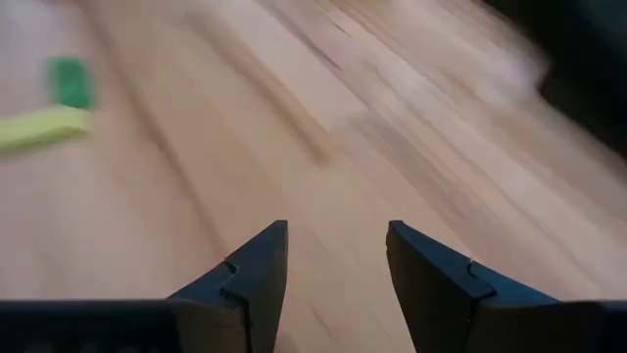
**Question:** Give the two-axis move, ignoring depth, that centers the gripper on the green eraser at (69, 73). (Unit: centimetres)
**Answer:** 17.6 cm to the left and 4.8 cm up, roughly.

**Question:** Where do I need to move, side to side and up and down, to be pointing at the yellow eraser at (44, 126)? (Unit: centimetres)
**Answer:** 16.7 cm to the left and 2.0 cm up to line up with the yellow eraser at (44, 126).

**Question:** What is the depth gap between the gripper fingertips and the green eraser at (69, 73), along the approach direction only? (Unit: centimetres)
**Answer:** About 13.1 cm.

**Question:** Ignoring left-right and up-down, how far ahead of the fingers along the gripper's axis is the yellow eraser at (44, 126)? (Unit: centimetres)
**Answer:** Roughly 8.8 cm ahead of the tips.

